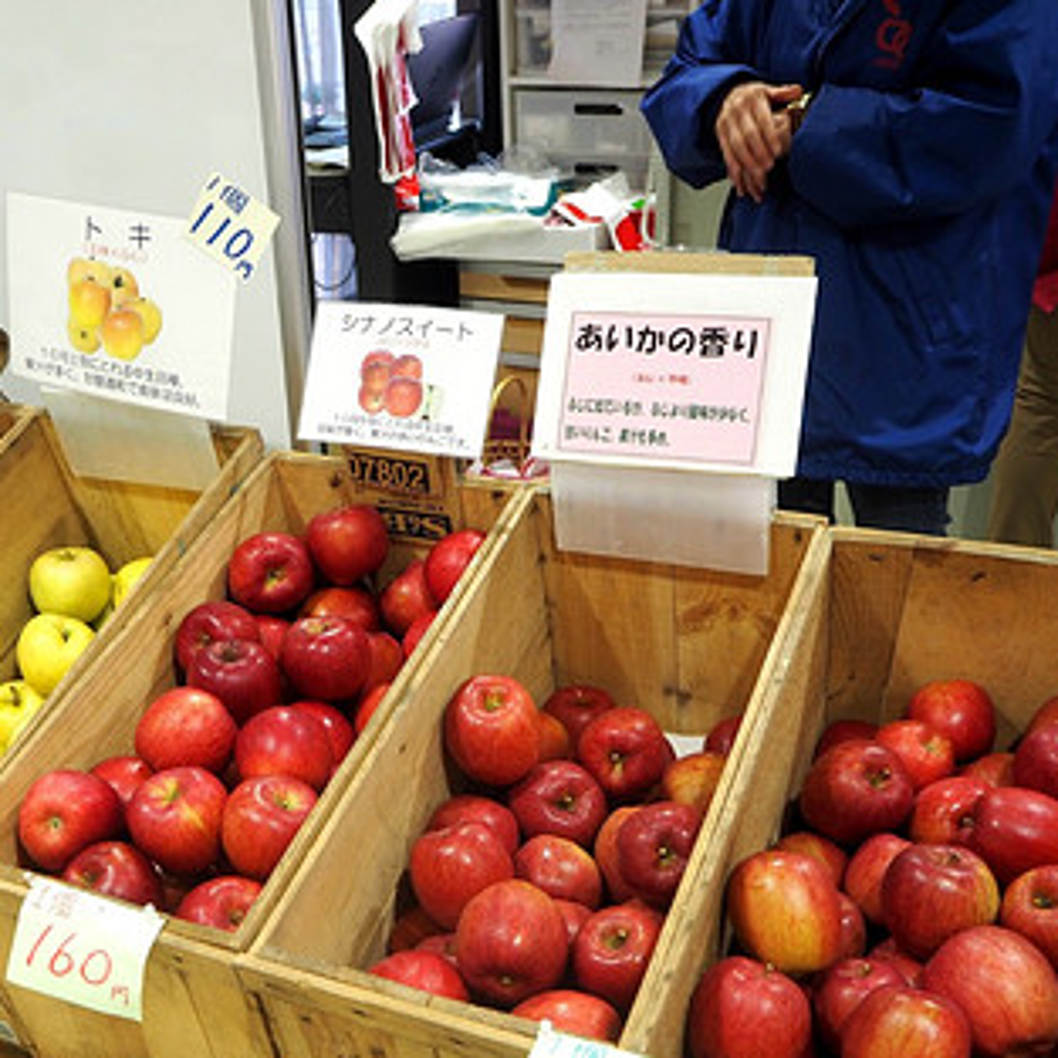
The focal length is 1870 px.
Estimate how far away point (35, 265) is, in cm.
182.7
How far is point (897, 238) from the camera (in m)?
1.811
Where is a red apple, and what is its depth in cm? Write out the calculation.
Pixel: (1002, 992)
Endpoints: (954, 934), (1049, 1049)
Size in the image = sqrt((1049 - 954)^2 + (1049 - 934)^2) = 149 px
Physical size: about 10.6 cm
Distance from the camera = focal length * physical size / size in the image = 1870 * 10.6 / 149 = 133.0 cm
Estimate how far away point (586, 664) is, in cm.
181.9
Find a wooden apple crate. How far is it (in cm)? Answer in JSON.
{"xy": [353, 870], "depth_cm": 149.3}
